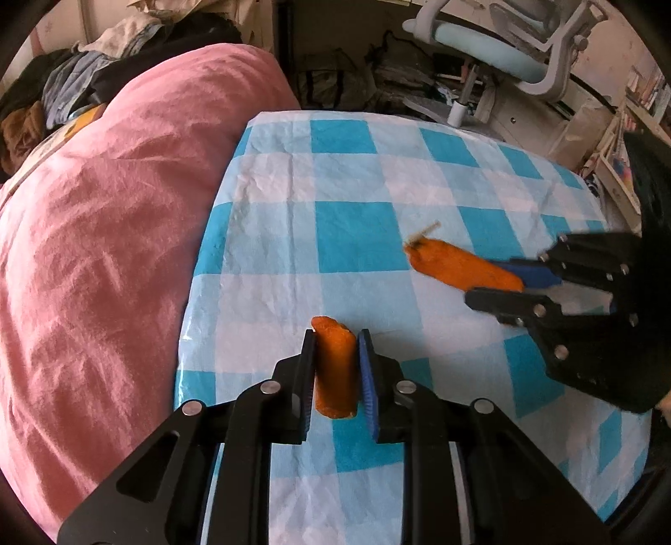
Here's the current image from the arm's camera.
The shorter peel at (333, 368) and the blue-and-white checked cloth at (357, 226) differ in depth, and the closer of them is the shorter peel.
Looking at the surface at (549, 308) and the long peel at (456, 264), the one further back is the long peel at (456, 264).
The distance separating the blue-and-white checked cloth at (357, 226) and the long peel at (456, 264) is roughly 0.067 m.
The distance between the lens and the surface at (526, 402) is 0.117 m.
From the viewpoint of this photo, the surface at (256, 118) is 0.226 m away.
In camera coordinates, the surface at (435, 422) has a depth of 0.060 m.
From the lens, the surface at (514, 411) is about 0.115 m away.
